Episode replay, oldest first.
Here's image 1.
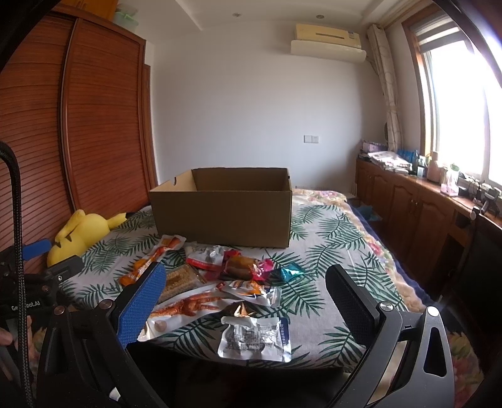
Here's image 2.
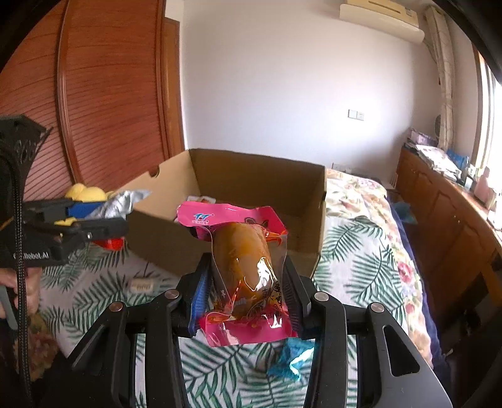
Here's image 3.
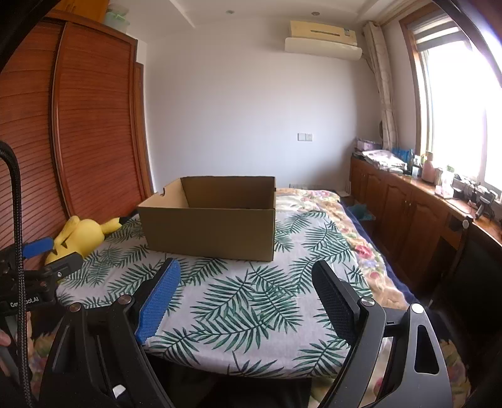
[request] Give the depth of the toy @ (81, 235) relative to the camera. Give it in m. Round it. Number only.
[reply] 0.59
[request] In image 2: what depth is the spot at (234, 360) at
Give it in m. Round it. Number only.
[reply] 0.17
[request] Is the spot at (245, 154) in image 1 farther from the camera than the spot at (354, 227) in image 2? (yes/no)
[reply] Yes
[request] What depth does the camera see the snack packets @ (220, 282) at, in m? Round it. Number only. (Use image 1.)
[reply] 0.29
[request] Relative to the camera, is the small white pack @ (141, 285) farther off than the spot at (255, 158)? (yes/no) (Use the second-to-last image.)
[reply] No
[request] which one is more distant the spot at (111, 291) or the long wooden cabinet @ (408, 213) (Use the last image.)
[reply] long wooden cabinet @ (408, 213)
